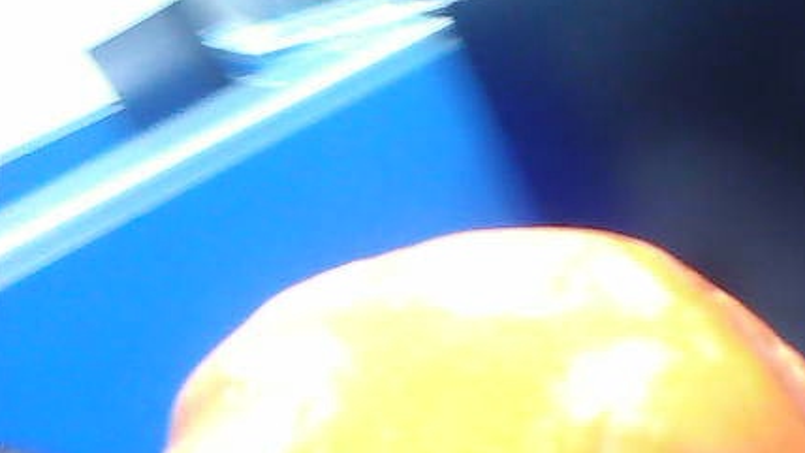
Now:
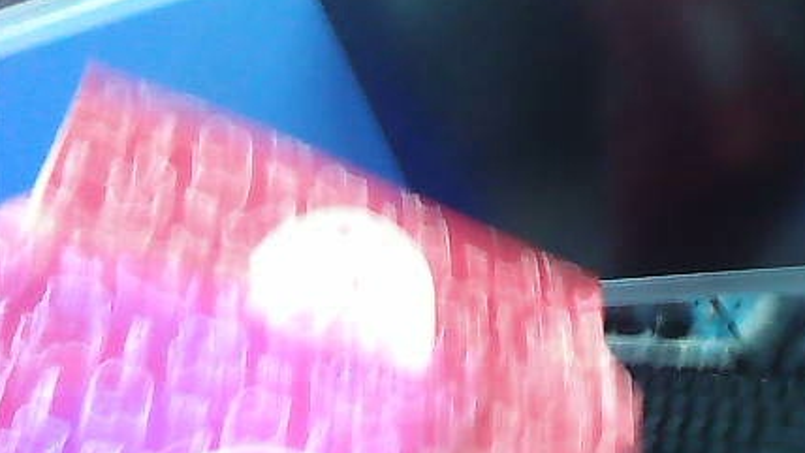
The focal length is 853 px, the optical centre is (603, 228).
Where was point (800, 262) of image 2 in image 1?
out of view
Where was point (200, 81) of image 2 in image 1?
[369, 192]
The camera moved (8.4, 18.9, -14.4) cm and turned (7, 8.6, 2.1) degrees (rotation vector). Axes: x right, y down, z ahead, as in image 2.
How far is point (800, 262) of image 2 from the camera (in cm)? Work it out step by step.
Match in image 1: out of view, so can't triangulate
Depth by eye ≈ 49.4 cm
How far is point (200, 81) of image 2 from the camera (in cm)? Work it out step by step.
Match in image 1: (369, 192)
Lens distortion: small
Without the rotation = (369, 192) rotated by (-7, -8.6, -2.1) degrees = (224, 309)
Disparity in y = 309 - 81 = 228 px
Pixels from centre = 309 - 228 = 81 px
Depth = (focal length * move down - pixels from centre * move ahead) / disparity = (853 * 18.9 - 81 * (-14.4)) / 228 = (16121.7 - (-1166.4)) / 228 = 17288.1 / 228 = 75.8 cm
